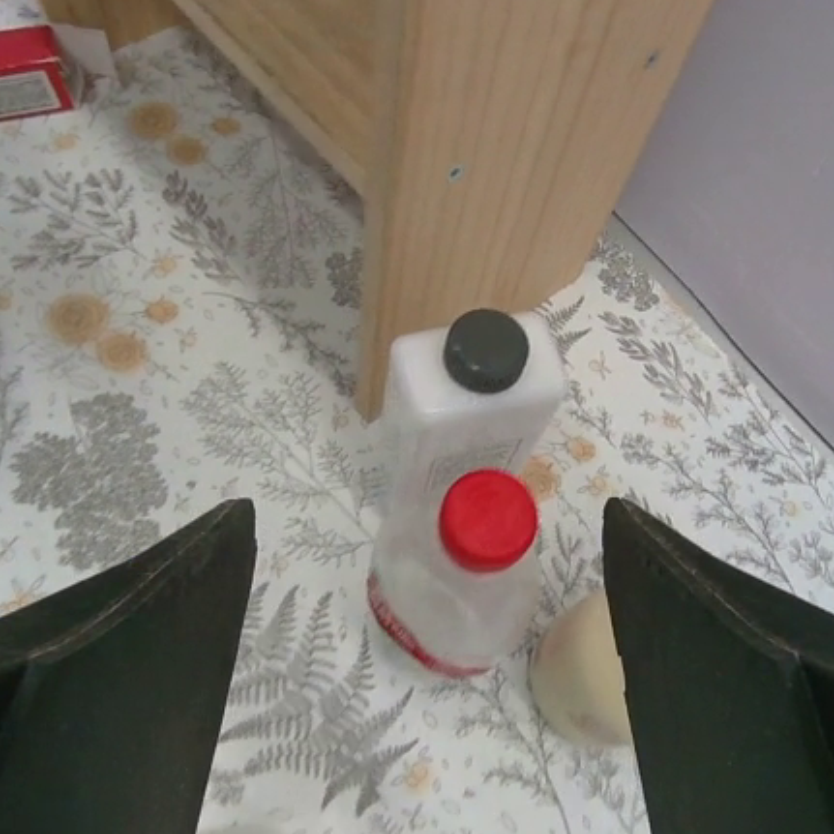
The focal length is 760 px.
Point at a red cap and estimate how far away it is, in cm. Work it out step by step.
Location: (486, 523)
Endpoints: (488, 471), (488, 571)
Size in pixels = 571 - 471 = 100 px
Real size ≈ 3.1 cm
Depth = focal length × real size / size in pixels = 760 × 3.1 / 100 = 23.6 cm
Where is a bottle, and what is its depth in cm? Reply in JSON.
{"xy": [465, 620], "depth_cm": 28.8}
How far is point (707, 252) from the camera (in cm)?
55.6
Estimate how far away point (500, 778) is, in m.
0.415
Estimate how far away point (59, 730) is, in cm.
7.3
